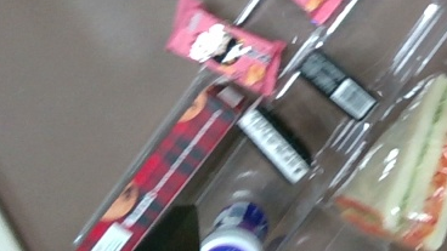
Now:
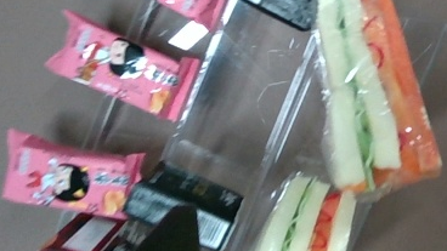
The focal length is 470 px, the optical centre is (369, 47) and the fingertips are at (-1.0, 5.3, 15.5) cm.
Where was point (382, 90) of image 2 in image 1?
out of view
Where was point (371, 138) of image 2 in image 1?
out of view
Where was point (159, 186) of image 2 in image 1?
[327, 58]
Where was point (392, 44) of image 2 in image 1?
out of view
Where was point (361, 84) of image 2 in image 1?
out of view
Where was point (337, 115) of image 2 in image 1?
out of view
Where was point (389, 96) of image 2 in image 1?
out of view
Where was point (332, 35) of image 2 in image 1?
out of view
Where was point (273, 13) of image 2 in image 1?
out of view
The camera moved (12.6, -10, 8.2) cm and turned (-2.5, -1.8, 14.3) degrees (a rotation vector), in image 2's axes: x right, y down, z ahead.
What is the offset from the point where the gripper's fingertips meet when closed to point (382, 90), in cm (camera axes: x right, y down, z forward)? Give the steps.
In image 1: out of view, so can't triangulate
Depth ~ 24.6 cm
Right of the camera = (x - centre x) * depth / focal length = (382 - 369) * 24.6 / 470 = 0.7 cm
Down from the camera = (y - centre y) * depth / focal length = (90 - 47) * 24.6 / 470 = 2.3 cm
Offset = (right, down, depth) - fingertips = (0.7, 2.3, 24.6) - (-1.0, 5.3, 15.5) = (1.7, -3.0, 9.1) cm
Would closing now pinch that exact spot? no
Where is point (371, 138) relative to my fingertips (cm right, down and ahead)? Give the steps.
In image 1: out of view, so can't triangulate
Depth ~ 22.7 cm
Right of the camera = (x - centre x) * depth / focal length = (371 - 369) * 22.7 / 470 = 0.1 cm
Down from the camera = (y - centre y) * depth / focal length = (138 - 47) * 22.7 / 470 = 4.4 cm
Offset = (right, down, depth) - fingertips = (0.1, 4.4, 22.7) - (-1.0, 5.3, 15.5) = (1.1, -0.9, 7.2) cm
Would closing now pinch that exact spot? no
